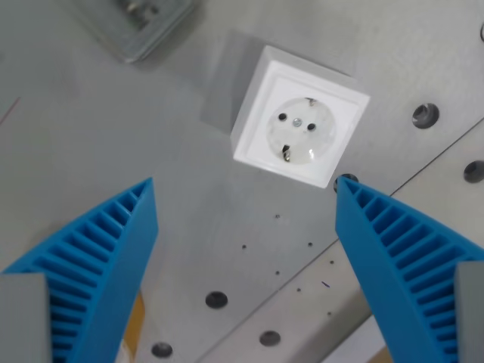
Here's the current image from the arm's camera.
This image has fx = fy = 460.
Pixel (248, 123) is 4.7cm above the table.
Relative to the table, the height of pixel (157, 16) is 1.5cm.
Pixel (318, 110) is 4.2cm above the table.
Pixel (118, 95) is 0.0cm above the table.
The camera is 29.9cm above the table.
